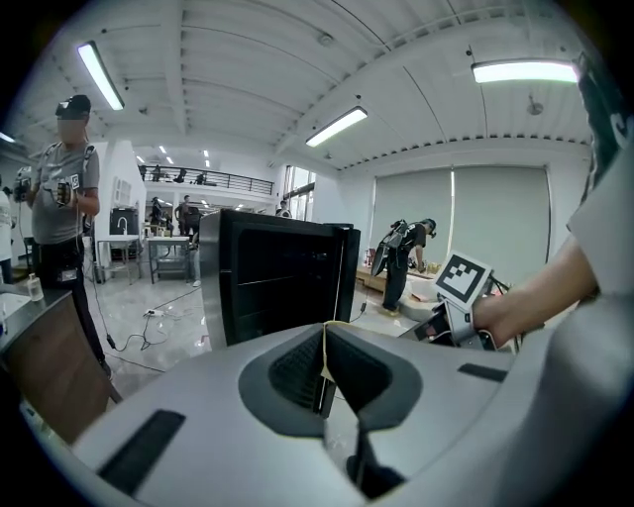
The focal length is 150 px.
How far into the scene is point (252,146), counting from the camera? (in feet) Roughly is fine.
9 ft
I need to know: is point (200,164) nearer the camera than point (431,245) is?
no
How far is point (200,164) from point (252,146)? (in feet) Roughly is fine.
17 ft
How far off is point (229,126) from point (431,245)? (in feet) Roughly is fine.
15 ft
